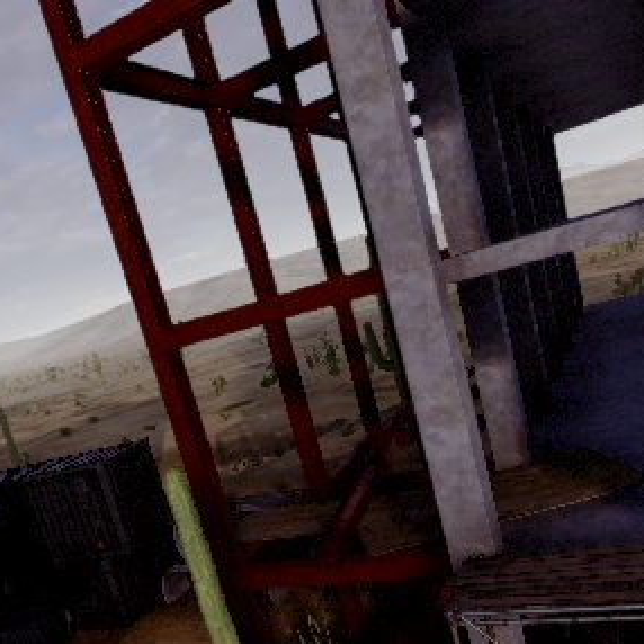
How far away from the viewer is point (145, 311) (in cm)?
1087

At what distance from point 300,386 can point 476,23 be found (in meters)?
7.15

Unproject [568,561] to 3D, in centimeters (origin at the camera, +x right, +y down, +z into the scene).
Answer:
(292, 288, 842)

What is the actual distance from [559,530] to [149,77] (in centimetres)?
958

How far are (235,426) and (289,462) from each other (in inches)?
1305

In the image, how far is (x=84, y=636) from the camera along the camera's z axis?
18435 millimetres

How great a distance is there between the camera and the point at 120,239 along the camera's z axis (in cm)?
1084

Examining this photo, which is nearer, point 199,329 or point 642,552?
point 642,552

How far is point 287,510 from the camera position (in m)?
13.6

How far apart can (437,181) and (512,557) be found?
667cm

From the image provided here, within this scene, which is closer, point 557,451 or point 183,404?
point 183,404

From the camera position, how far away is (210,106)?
14.4m

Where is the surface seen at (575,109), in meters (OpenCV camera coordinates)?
(9.03, -7.29, 29.14)

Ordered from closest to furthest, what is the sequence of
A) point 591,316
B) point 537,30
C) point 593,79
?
1. point 537,30
2. point 593,79
3. point 591,316

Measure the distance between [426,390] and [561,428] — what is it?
7.05 meters

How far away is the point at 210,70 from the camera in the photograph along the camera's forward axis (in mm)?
14759

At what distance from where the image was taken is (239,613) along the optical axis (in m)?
11.0

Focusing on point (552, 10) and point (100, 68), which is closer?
point (100, 68)

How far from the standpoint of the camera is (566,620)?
7.38m

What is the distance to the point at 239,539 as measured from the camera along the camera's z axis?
12468 millimetres

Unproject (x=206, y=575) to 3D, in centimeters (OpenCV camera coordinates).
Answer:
(-140, 306, 819)

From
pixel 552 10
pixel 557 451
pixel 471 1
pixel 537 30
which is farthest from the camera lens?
pixel 537 30

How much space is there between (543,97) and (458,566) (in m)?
18.5
